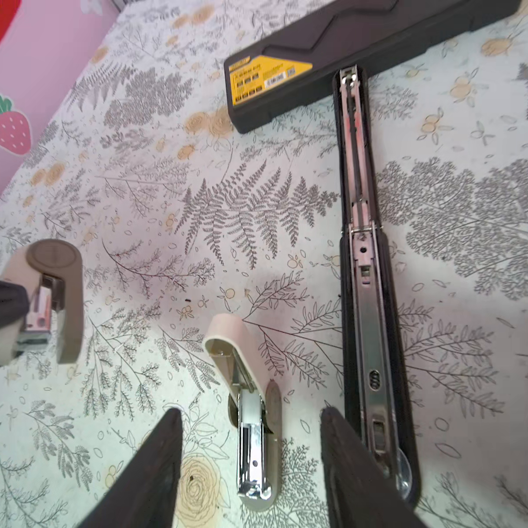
Operator: If the two objects were slid sideways until they lined up along the camera's line of sight, which would be blocked from view, the small cream stapler @ (254, 415) or the yellow label @ (266, 72)?
Robot: The yellow label.
Operator: With two side-by-side cameras at this spot, which would have the smaller pixel offset between views: the small cream stapler @ (254, 415) or the yellow label @ (266, 72)?
Robot: The yellow label.
Operator: After a quarter turn clockwise of the image, which of the small cream stapler @ (254, 415) or the yellow label @ (266, 72) lies closer to the left edge?
Robot: The small cream stapler.
